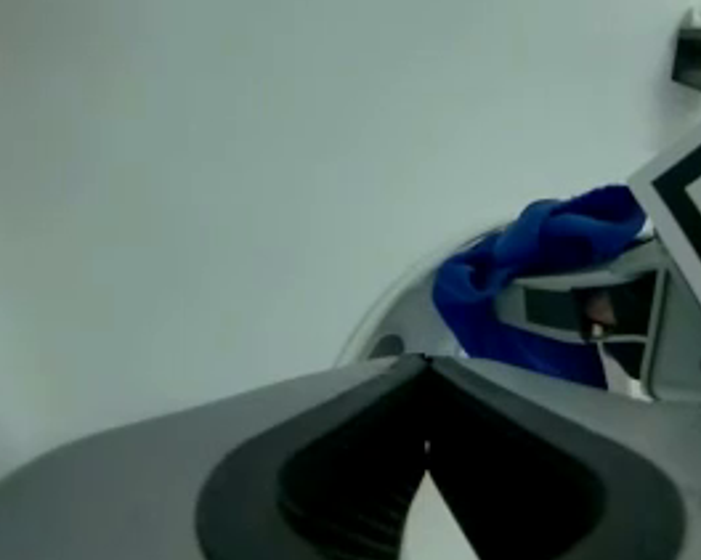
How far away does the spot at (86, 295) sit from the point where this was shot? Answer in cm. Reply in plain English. In this image, the depth of the spot at (86, 295) is roughly 49.8 centimetres.
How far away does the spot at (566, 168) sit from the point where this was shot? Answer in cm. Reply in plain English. In this image, the depth of the spot at (566, 168) is roughly 54.7 centimetres.
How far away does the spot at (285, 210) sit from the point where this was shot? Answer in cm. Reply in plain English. In this image, the depth of the spot at (285, 210) is roughly 49.2 centimetres.
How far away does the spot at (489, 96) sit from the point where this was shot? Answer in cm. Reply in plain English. In this image, the depth of the spot at (489, 96) is roughly 46.7 centimetres.
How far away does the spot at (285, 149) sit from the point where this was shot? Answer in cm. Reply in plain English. In this image, the depth of the spot at (285, 149) is roughly 45.5 centimetres.
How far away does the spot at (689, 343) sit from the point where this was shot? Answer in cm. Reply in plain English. In this image, the depth of the spot at (689, 343) is roughly 11.5 centimetres.
